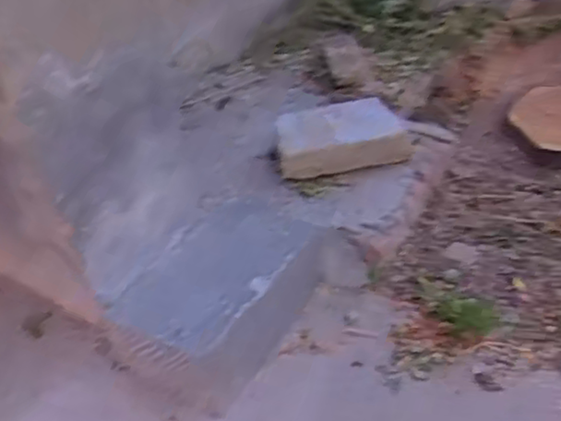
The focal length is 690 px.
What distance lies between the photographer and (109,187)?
1439mm

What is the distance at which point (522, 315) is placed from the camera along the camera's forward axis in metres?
1.593

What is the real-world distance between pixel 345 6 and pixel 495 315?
1075 mm

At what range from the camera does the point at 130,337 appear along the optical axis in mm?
1499

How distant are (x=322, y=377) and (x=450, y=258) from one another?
0.443 m

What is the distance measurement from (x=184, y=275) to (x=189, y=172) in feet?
0.847

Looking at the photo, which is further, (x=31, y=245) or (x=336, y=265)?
(x=336, y=265)

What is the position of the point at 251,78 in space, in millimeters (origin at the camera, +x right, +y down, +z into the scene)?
(-86, -388, 2046)

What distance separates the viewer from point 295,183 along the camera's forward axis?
1.779m

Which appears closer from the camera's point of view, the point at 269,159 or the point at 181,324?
the point at 181,324

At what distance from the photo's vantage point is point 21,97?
1246 mm

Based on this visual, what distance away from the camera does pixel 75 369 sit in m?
1.683

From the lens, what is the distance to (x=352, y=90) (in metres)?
1.960

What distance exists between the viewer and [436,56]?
200.4cm

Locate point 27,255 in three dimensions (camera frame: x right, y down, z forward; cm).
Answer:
(-55.9, 9.9, 152.7)

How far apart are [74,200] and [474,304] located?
0.927 m

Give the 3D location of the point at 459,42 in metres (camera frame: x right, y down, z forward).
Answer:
(0.530, -0.497, 2.057)

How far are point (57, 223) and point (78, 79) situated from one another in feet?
1.087

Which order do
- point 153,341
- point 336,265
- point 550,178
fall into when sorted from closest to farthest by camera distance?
point 153,341, point 336,265, point 550,178

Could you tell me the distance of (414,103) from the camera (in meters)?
2.030

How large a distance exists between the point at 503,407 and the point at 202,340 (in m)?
0.659

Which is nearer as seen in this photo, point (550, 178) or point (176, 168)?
point (176, 168)

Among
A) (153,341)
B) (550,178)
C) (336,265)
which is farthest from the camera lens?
(550,178)
